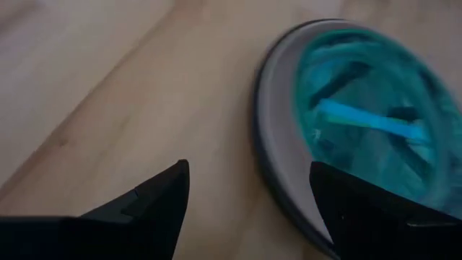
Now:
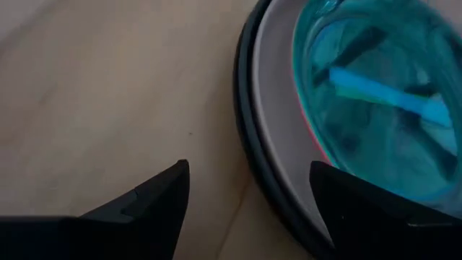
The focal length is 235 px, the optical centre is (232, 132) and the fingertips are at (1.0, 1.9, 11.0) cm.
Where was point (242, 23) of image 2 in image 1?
[253, 69]
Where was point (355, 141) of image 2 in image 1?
[347, 159]
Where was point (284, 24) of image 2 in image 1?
[287, 64]
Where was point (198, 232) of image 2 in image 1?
[216, 232]
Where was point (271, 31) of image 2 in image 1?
[278, 71]
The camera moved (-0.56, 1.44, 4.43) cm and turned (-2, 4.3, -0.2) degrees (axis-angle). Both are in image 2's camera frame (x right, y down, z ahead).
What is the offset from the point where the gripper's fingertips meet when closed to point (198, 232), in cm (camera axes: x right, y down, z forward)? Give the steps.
Match in image 1: (216, 232)
Lens distortion: small
Without the rotation = (216, 232) rotated by (2, -4.3, 0.2) degrees = (198, 223)
Shift in y = 223 - 232 = -9 px, too small to triangulate
Estimated depth: about 11.4 cm
Right of the camera = (x - centre x) * depth / focal length = (198 - 232) * 11.4 / 235 = -1.6 cm
Down from the camera = (y - centre y) * depth / focal length = (232 - 132) * 11.4 / 235 = 4.9 cm
From the fingertips = (right, down, depth) - fingertips = (-1.6, 4.9, 11.4) - (1.0, 1.9, 11.0) = (-2.6, 3.0, 0.4) cm
Would closing now pinch that exact spot? no
